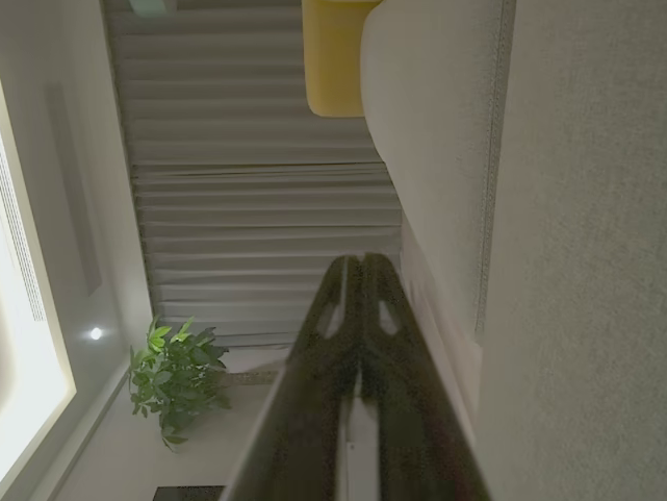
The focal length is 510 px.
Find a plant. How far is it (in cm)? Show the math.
Position in the image: (176, 369)
Edge pixels: (176, 333), (180, 443)
Size in the image = sqrt((180 - 176)^2 + (443 - 333)^2) = 110 px
True size: about 70.5 cm
Depth = focal length * true size / size in the image = 510 * 70.5 / 110 = 326.9 cm
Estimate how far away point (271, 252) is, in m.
3.925
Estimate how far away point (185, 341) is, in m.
3.454
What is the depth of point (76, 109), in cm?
346.1
